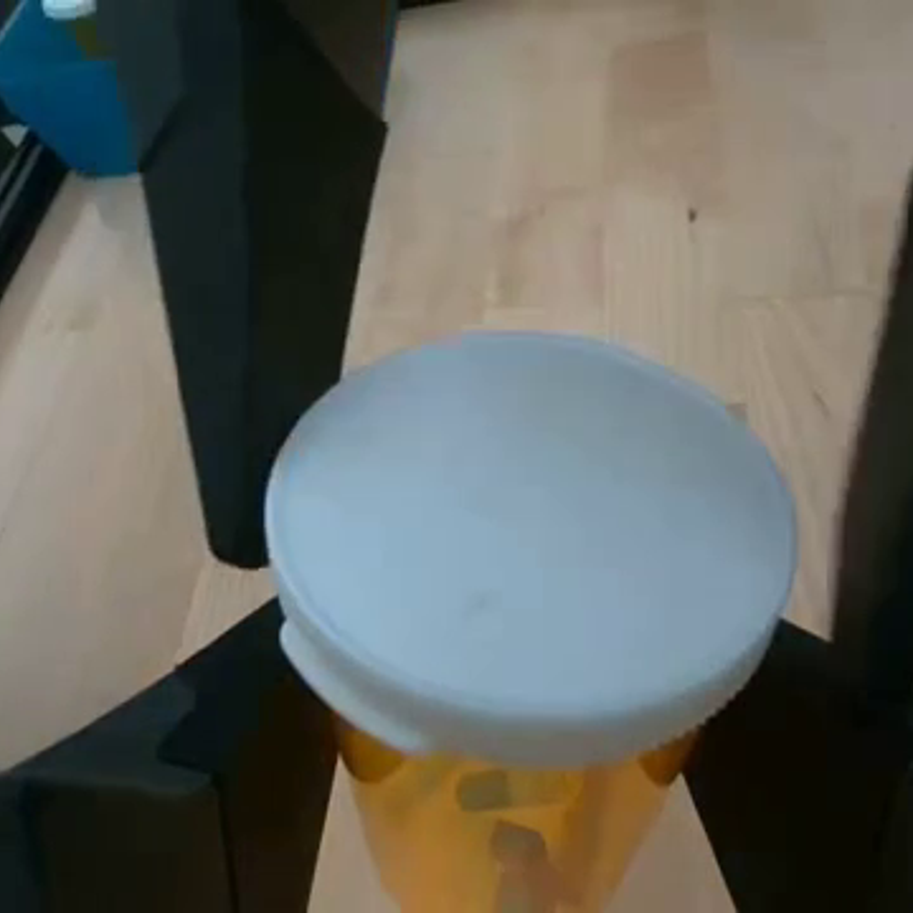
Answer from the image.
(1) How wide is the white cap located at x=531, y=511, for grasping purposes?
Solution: approx. 0.043 m
